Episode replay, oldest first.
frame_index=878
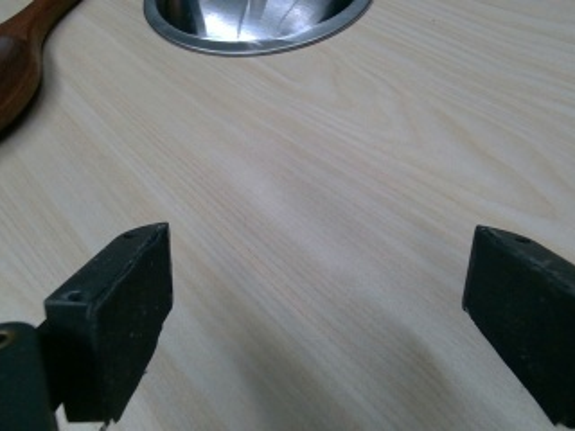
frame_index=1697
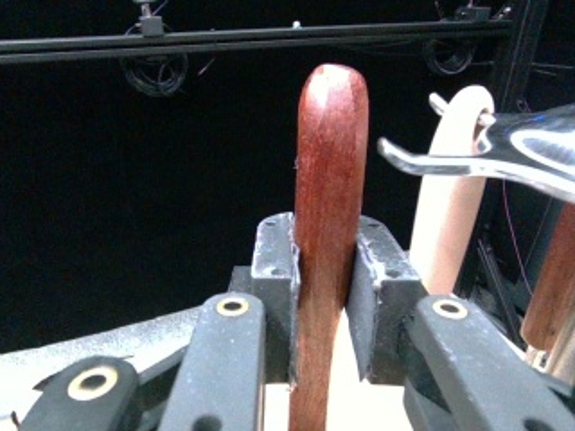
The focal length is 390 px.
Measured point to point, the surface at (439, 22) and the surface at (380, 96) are 232 mm apart.
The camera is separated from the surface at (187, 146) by 997 mm.
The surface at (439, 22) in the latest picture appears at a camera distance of 1001 mm.
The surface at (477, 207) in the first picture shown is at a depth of 148 mm.
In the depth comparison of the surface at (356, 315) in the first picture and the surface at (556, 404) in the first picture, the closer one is the surface at (556, 404) in the first picture.
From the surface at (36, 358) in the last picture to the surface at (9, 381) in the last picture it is 82 mm.
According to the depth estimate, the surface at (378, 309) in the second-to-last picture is 128 mm from the camera.
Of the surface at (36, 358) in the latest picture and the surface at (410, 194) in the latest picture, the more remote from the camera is the surface at (410, 194) in the latest picture.
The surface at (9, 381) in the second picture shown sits 1001 mm from the camera.
